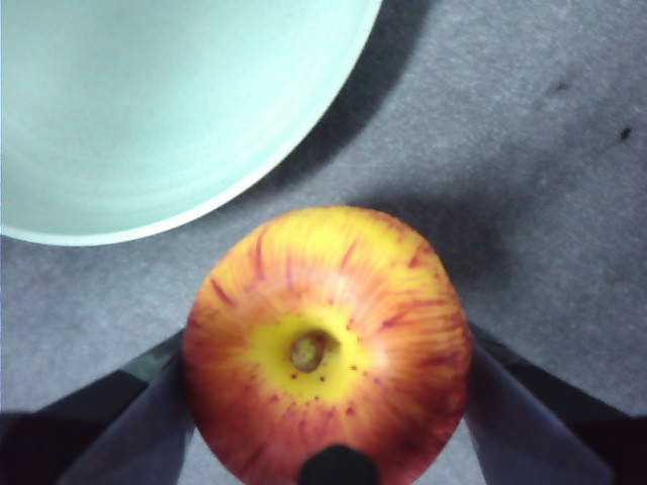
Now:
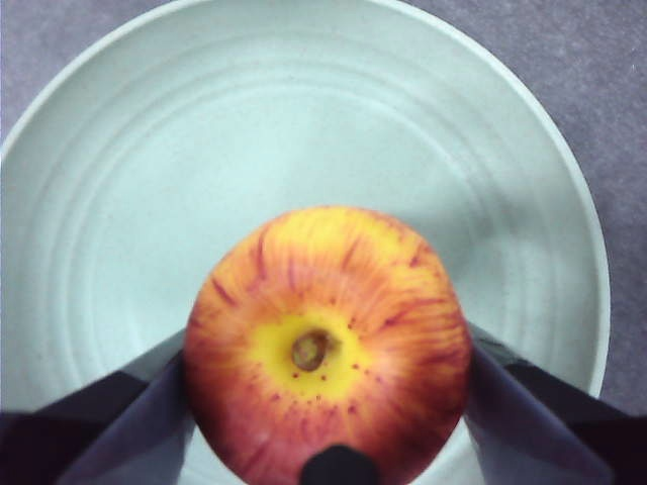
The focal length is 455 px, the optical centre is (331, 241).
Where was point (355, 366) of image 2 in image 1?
moved
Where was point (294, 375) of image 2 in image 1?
moved
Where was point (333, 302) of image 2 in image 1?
moved
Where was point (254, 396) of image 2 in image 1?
moved
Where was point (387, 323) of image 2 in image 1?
moved
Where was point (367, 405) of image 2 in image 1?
moved
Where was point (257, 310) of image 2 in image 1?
moved
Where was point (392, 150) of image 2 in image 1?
out of view
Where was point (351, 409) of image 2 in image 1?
moved
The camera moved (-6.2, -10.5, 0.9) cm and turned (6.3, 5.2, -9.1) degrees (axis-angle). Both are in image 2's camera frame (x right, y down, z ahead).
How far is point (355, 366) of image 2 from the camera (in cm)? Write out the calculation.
In image 1: it moved, so can't triangulate
Estimated depth ~ 9.2 cm
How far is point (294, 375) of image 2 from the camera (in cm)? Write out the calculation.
In image 1: it moved, so can't triangulate
Estimated depth ~ 9.3 cm
